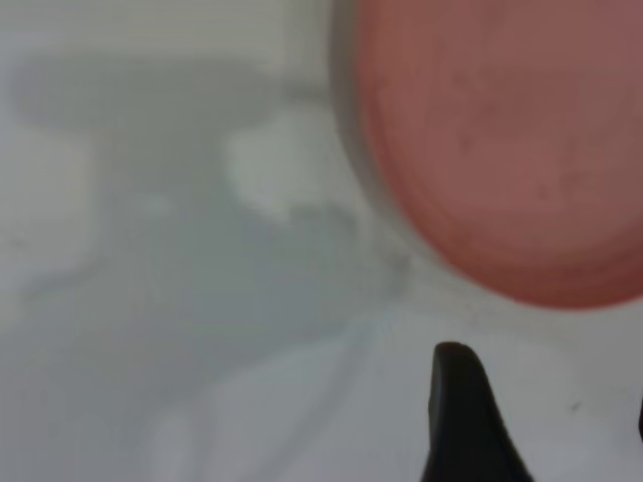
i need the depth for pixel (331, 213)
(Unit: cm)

25.6 centimetres

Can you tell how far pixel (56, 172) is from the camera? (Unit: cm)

22.9 centimetres

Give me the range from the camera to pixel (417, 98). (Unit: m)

0.256 metres

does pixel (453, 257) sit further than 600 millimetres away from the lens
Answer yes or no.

no

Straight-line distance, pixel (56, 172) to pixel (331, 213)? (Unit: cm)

10.6 centimetres

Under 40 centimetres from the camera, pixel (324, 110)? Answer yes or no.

yes

